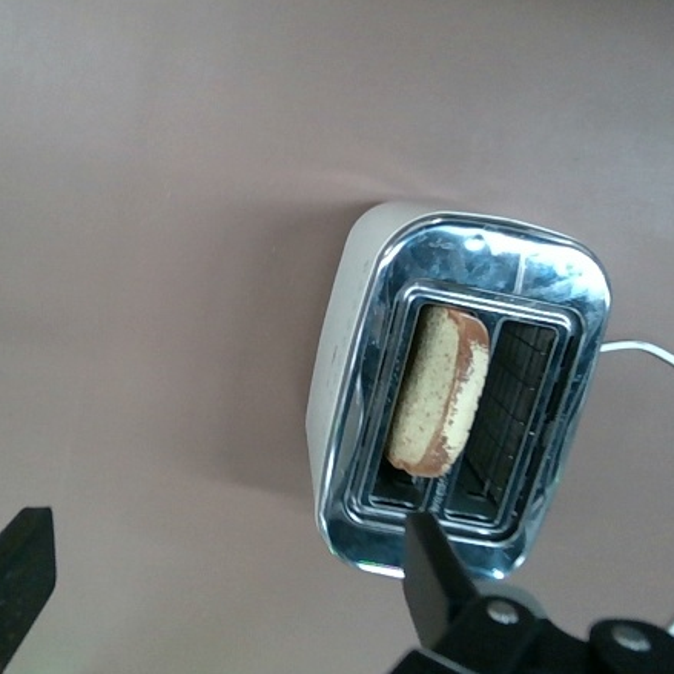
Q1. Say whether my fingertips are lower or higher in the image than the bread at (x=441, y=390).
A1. In the image, the fingertips appear lower than the bread at (x=441, y=390).

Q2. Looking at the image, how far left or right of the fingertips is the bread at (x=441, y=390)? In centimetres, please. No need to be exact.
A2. It's 11 centimetres to the right.

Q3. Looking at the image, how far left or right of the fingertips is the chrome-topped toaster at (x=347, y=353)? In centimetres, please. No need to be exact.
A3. It's 6 centimetres to the right.

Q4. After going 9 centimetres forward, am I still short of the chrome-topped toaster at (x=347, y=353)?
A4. Yes

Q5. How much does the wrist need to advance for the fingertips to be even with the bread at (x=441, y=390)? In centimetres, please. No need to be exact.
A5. About 18 centimetres, forward only.

